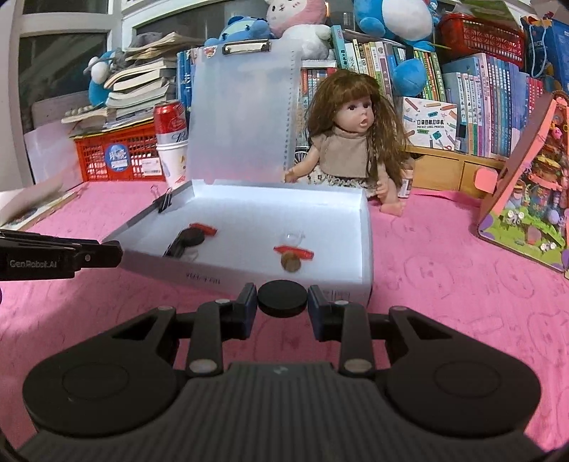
distant one of point (252, 274), point (305, 302):
point (252, 274)
estimated depth of point (205, 284):
24 cm
depth reading for point (278, 216):
38 cm
